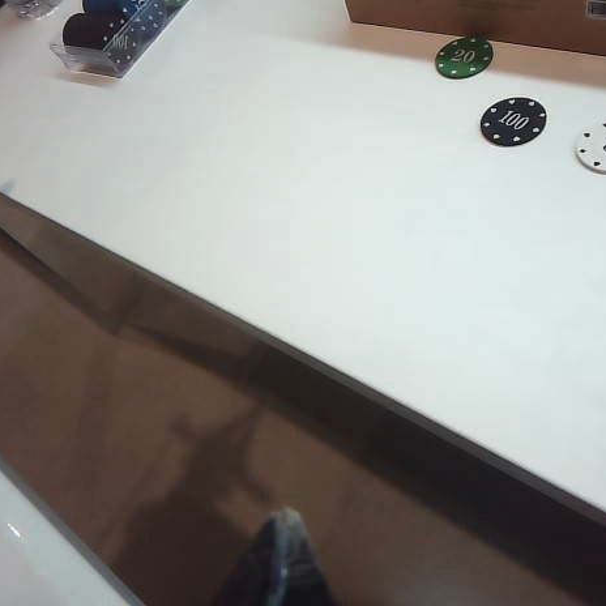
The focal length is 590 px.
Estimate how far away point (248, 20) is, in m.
0.505
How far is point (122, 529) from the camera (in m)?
1.024
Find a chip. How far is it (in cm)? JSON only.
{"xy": [462, 56], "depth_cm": 40.6}
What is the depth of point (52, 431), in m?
1.178
